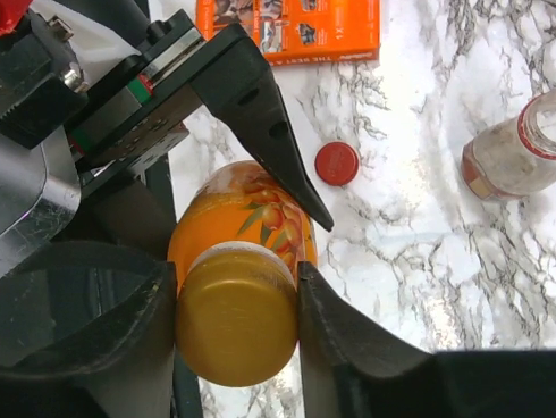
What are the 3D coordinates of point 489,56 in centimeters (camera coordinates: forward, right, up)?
(39.9, 18.6, 13.4)

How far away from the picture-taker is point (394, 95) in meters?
0.414

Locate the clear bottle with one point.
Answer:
(525, 149)

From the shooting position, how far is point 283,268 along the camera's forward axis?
5.25 inches

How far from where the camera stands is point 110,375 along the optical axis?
2.68 inches

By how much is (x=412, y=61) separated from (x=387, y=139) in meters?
0.074

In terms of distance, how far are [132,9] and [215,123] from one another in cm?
29.0

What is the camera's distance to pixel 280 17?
0.416 metres

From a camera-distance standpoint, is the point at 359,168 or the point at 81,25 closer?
the point at 81,25

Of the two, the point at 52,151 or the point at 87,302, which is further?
the point at 87,302

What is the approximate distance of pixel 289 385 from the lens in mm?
417

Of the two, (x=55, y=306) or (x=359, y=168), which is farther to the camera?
(x=55, y=306)

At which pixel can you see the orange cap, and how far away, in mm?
[236,319], 120 mm

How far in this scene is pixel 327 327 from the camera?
0.292 feet

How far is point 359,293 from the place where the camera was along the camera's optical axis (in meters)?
0.409

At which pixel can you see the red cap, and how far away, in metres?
(336,162), 0.410 metres

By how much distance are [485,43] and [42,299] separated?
51.3cm

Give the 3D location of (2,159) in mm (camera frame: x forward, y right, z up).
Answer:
(75, -48, 9)

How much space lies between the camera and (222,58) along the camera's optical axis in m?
0.125

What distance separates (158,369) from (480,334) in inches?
14.04
